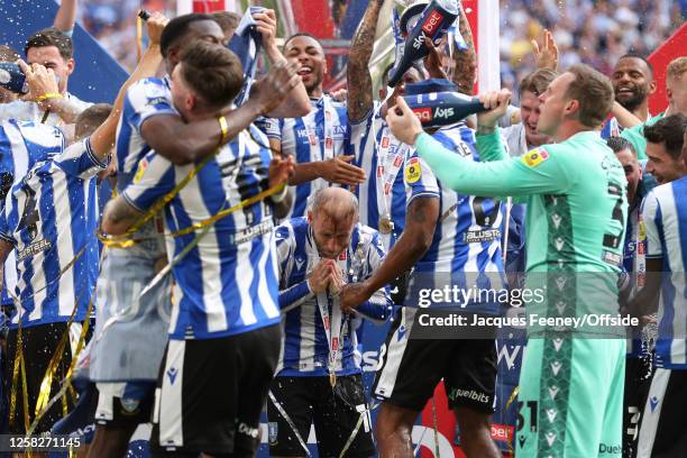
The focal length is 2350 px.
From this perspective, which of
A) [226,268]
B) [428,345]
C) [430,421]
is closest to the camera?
[226,268]

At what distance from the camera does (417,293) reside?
1219cm

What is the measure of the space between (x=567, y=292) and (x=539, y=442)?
0.68 m

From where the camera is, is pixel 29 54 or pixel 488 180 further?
pixel 29 54

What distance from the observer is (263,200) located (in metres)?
9.24

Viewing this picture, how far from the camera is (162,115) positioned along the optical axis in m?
8.82

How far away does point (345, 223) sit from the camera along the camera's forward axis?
12312 millimetres

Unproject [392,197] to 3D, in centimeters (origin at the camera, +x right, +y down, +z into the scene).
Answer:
(31, -20, 1479)

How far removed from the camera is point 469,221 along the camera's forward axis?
480 inches

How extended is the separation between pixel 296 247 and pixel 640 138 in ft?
9.86

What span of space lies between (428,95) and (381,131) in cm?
445

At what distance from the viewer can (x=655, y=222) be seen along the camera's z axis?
11.3m

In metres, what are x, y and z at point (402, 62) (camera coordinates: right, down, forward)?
(0.34, -0.95, 13.40)

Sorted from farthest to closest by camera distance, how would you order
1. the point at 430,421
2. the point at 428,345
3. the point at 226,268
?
the point at 430,421
the point at 428,345
the point at 226,268

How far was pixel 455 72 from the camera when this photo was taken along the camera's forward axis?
45.4 ft

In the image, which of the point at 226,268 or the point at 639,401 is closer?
the point at 226,268

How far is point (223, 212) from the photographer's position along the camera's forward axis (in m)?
8.94

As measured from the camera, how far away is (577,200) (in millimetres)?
10219

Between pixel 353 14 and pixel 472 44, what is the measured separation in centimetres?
320

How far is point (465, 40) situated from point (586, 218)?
13.5 feet

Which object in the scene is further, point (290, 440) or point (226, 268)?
point (290, 440)

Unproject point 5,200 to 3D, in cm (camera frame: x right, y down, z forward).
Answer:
(-213, -18, 1474)

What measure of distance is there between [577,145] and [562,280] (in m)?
0.60
